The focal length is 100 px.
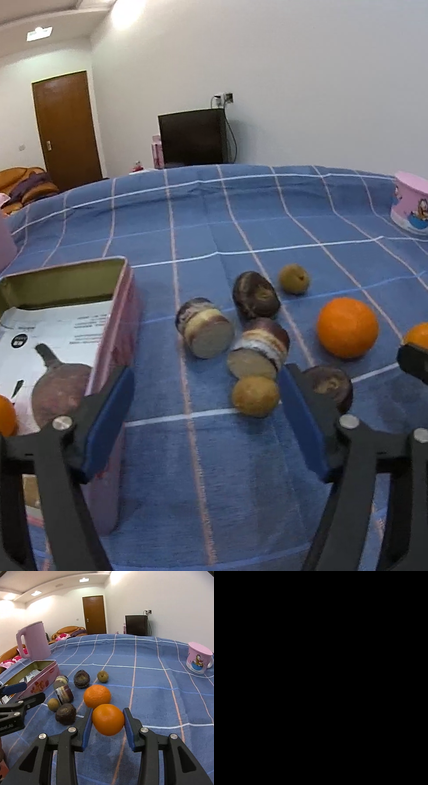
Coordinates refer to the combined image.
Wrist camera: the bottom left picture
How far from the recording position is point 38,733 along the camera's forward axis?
123mm

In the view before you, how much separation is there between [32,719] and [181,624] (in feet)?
4.594

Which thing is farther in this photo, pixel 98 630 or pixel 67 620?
pixel 98 630

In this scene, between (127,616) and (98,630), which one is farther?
(98,630)

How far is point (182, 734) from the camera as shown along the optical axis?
0.099 m

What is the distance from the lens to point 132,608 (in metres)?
1.818

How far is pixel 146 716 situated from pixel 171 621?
1365mm

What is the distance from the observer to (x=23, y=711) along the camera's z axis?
86 mm

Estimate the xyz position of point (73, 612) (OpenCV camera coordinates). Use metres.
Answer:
(-1.368, -2.770, 3.426)

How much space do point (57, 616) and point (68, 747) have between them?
4655 millimetres

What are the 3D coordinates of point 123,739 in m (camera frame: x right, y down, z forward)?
(0.023, 0.083, 0.118)

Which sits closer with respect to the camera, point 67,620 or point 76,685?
point 76,685

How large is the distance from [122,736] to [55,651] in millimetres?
565

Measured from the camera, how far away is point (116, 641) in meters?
0.410

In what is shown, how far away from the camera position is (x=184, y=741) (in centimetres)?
9.0

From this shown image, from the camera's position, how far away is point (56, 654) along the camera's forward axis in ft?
1.590

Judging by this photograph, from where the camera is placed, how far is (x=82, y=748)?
0.193 ft
